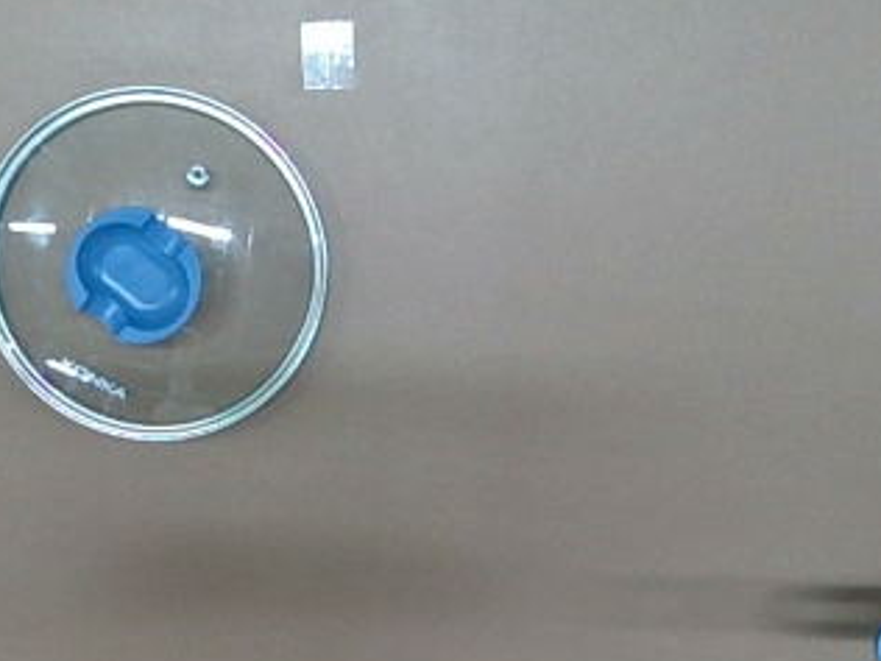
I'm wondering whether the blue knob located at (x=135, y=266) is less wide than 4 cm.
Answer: No.
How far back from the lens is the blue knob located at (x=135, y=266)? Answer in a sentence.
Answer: It's about 48.2 cm away.
